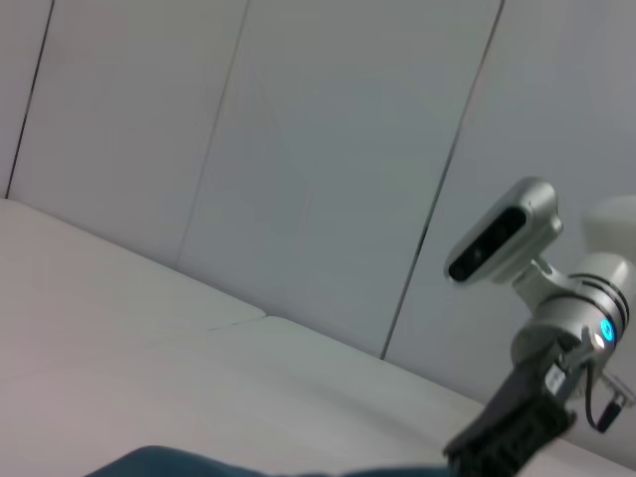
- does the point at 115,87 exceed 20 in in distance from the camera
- Yep
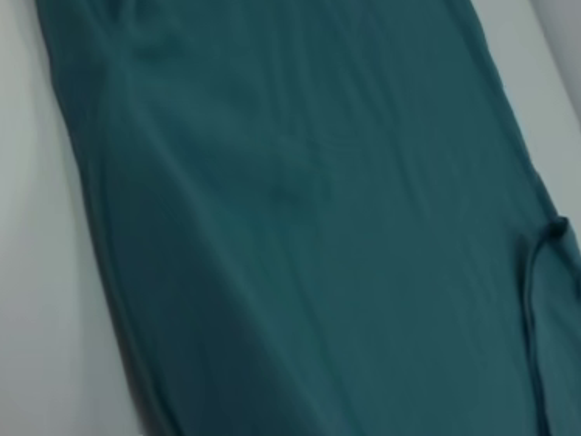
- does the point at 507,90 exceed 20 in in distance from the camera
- Yep
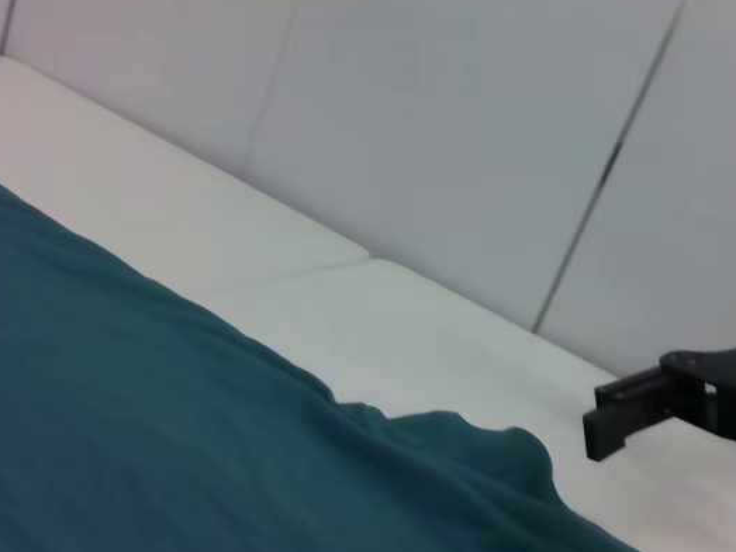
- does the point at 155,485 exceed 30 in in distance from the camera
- Nope
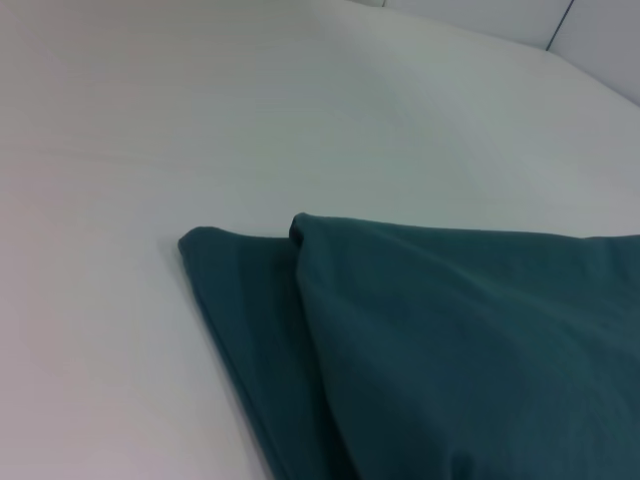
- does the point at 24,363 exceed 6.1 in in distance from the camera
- Yep
